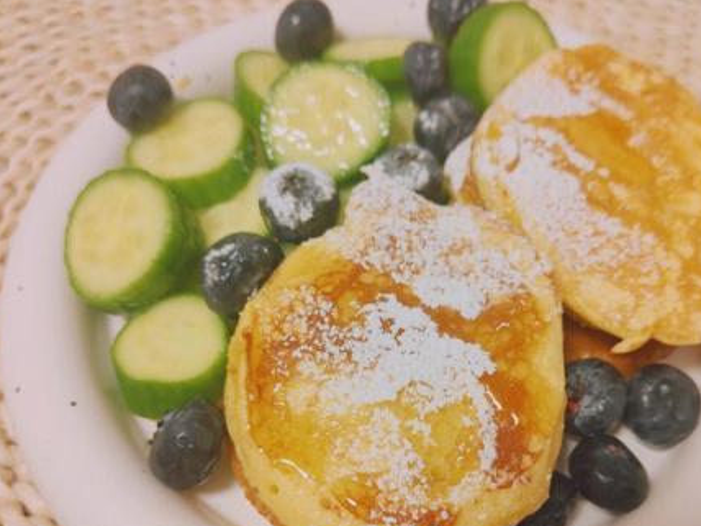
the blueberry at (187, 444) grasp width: 1.9 cm
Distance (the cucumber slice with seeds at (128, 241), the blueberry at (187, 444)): 5.5 cm
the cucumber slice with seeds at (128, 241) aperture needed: 3.0 cm
